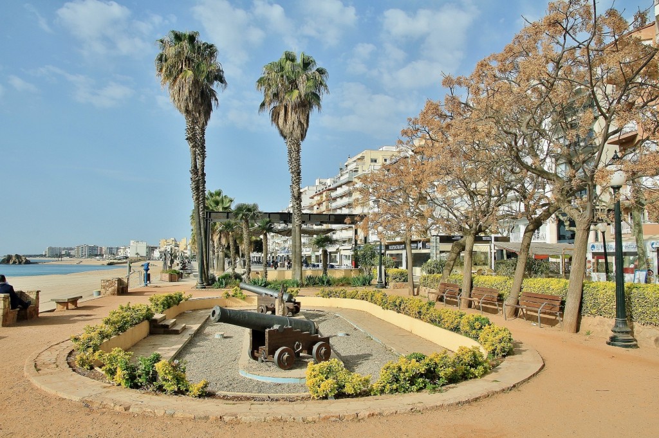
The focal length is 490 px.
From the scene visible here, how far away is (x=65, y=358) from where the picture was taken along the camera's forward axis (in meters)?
8.02

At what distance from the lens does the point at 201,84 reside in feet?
86.7

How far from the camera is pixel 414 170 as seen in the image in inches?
726

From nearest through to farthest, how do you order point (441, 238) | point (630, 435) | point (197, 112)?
point (630, 435) → point (197, 112) → point (441, 238)

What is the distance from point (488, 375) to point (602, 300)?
5.42 m

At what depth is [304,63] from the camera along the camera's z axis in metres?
28.6

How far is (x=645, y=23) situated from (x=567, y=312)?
6763mm

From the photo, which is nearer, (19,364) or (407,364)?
(407,364)

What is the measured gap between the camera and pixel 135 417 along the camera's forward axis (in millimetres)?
5266

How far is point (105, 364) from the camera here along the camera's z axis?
6.84 m

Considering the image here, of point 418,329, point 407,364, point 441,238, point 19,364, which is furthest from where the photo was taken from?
point 441,238

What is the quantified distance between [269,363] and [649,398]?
593 centimetres

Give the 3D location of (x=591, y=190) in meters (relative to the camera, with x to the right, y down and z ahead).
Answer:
(5.69, -0.63, 10.55)

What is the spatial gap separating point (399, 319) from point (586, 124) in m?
7.20

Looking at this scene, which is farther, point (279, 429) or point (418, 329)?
point (418, 329)

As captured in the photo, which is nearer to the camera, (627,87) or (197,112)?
(627,87)

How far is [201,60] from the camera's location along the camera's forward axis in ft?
87.5

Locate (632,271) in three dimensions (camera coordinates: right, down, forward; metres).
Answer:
(13.31, 2.32, 21.31)

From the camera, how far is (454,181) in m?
17.5

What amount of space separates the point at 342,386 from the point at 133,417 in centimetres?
242

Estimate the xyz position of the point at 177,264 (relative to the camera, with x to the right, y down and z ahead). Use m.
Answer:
(-24.77, 7.44, 78.94)

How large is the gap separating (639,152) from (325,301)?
1247cm

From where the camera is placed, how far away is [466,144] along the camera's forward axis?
15438mm
